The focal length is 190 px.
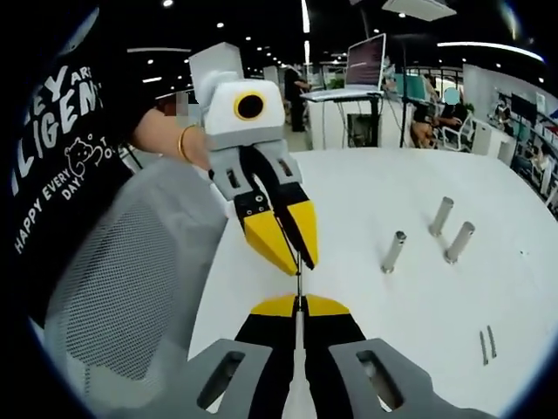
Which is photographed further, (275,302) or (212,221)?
(212,221)

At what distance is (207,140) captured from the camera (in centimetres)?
14.8

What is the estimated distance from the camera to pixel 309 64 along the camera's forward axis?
149.87 inches

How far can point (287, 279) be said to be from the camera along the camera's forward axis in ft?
0.721

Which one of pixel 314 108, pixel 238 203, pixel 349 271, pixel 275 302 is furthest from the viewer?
pixel 314 108

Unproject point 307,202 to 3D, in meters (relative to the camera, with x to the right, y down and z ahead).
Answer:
(0.012, -0.008, 0.137)

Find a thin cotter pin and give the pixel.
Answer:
[297, 278]

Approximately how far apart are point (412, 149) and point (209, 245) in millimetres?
640

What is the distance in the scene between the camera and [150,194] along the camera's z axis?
214 millimetres

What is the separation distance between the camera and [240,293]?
209mm

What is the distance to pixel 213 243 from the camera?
305mm

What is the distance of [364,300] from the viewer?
181 mm

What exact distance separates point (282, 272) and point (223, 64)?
4.399 meters

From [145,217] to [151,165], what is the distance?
0.093 metres

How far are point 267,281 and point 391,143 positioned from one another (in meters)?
2.182

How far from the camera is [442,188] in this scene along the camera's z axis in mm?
317

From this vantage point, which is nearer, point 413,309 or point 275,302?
point 275,302

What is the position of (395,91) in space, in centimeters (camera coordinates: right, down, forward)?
(105.7, -123.3, 134.4)
